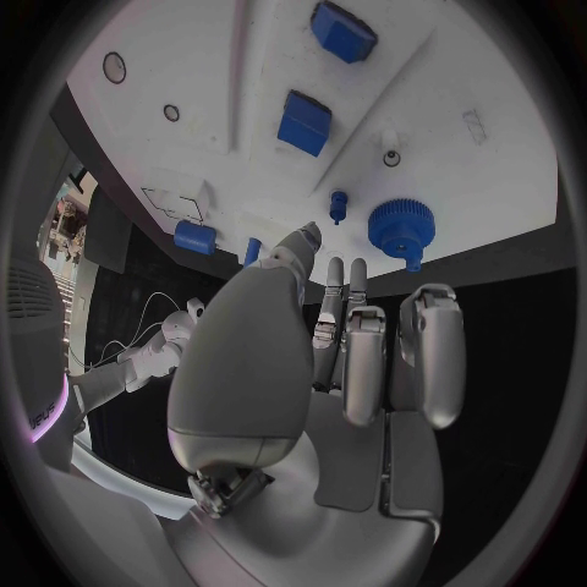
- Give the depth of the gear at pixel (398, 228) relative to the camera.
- 0.109 meters
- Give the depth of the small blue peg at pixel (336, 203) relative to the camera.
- 0.118 meters
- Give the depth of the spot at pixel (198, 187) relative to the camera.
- 0.125 meters
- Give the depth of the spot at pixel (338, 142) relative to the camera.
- 0.074 meters
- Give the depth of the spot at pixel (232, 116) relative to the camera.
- 0.071 meters
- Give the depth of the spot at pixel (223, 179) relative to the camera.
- 0.126 meters
